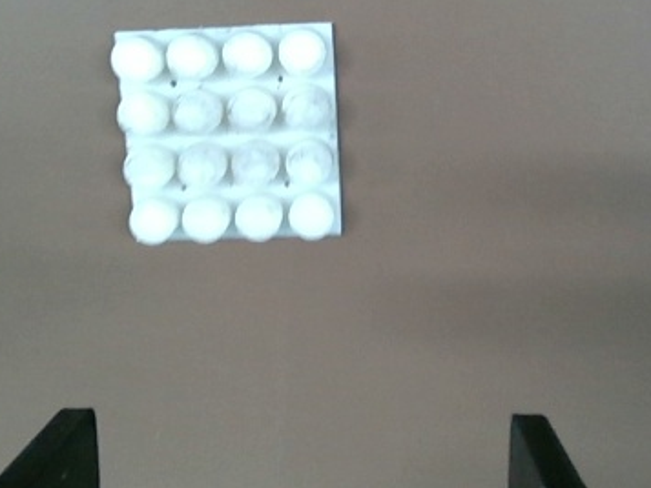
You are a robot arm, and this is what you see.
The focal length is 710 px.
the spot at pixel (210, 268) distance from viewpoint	45 centimetres.
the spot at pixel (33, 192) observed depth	44 centimetres.
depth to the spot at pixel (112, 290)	46 centimetres.
